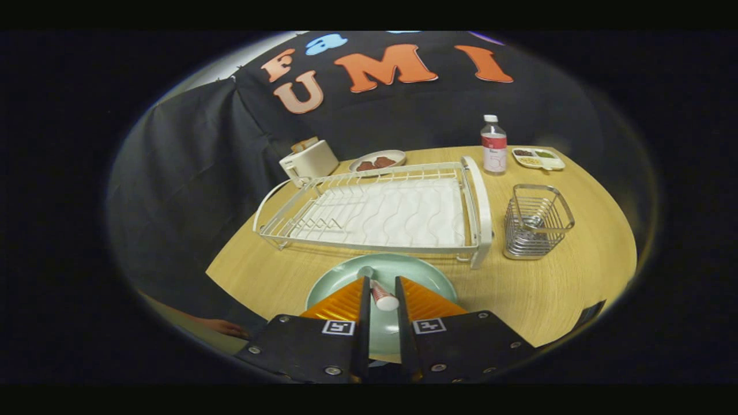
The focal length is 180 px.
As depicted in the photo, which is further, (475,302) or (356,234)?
(356,234)

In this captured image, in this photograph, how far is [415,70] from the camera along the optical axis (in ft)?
1.41

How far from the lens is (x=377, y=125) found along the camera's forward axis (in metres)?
0.62

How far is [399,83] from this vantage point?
0.48m

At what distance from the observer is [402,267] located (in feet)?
0.79

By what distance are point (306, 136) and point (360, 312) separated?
2.790 feet

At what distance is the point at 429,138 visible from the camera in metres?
0.59

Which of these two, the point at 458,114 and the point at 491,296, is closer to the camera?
the point at 491,296

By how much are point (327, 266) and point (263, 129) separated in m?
0.91

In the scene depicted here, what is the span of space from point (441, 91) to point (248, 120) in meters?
0.94

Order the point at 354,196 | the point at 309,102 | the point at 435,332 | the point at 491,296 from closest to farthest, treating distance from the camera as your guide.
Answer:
1. the point at 435,332
2. the point at 491,296
3. the point at 354,196
4. the point at 309,102

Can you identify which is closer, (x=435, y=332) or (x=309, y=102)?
(x=435, y=332)

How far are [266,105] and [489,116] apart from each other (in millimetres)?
983

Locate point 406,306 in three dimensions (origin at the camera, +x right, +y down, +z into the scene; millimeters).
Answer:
(23, 56, 95)

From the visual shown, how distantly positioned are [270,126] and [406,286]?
1002 mm

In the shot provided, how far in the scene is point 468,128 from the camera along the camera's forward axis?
0.50m

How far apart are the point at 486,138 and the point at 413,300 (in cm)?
40.5

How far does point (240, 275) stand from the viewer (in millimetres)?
359

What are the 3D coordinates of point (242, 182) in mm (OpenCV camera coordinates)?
(-722, -187, 787)

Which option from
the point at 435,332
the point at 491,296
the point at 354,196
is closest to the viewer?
the point at 435,332

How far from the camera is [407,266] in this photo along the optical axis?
0.778 ft

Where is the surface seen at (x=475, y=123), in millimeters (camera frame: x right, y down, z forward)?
(383, -333, 478)

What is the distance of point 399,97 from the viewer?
521 mm
